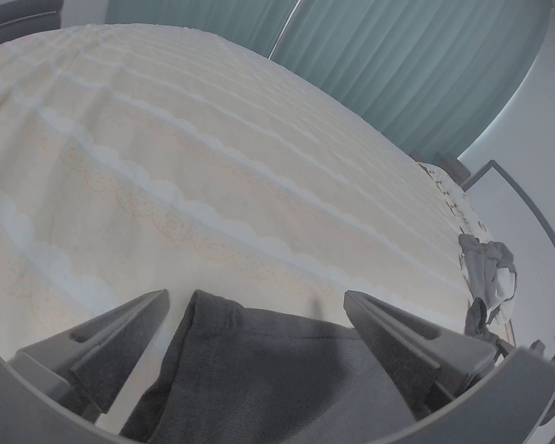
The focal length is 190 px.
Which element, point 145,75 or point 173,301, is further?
point 145,75

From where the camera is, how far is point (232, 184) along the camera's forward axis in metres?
0.151

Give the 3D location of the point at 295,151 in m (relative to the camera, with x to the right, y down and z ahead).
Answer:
(0.026, -0.093, 0.243)

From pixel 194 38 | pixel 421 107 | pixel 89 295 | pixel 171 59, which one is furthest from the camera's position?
pixel 421 107

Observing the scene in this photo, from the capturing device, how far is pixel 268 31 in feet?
2.987

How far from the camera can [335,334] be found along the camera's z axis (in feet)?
0.358

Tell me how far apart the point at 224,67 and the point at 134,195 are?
0.427 metres

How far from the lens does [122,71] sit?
0.157 meters

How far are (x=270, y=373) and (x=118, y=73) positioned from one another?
1.120 feet

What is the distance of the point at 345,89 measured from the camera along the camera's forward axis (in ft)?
3.723

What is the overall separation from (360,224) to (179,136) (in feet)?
0.703

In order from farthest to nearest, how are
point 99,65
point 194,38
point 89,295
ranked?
1. point 194,38
2. point 99,65
3. point 89,295

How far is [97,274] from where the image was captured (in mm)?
68

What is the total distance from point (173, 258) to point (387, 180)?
1.485 ft

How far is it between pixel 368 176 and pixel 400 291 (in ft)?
0.738

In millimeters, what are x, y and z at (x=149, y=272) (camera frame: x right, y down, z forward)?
(-65, 28, 85)

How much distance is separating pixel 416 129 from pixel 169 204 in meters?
1.791

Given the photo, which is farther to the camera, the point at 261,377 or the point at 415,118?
the point at 415,118

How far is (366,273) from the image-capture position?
6.87 inches

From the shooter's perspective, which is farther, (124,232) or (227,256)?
(227,256)

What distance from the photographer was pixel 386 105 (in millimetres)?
1164

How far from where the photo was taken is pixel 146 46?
9.60 inches

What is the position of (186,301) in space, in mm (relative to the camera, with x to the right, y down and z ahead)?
(-45, 42, 87)
